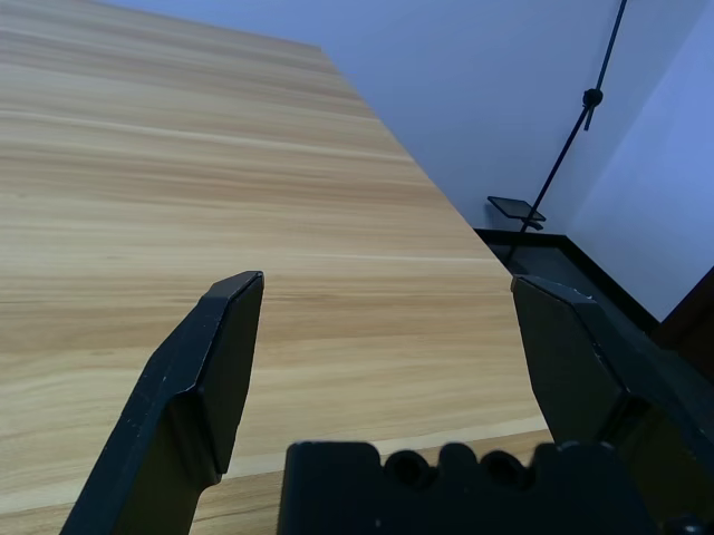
1. I need to know if the black stand at x=592, y=98 is closer than 200 centimetres to the camera.
yep
2. Checking: how far is point x=114, y=472 from my camera right now? In cm, please. Round it. Leave out the unit.
7
3. i need the depth for point x=58, y=281
In cm, please. Round it. Leave out the unit.
27
4. Who's farther from the camera here, point x=171, y=234 or point x=219, y=75?
point x=219, y=75
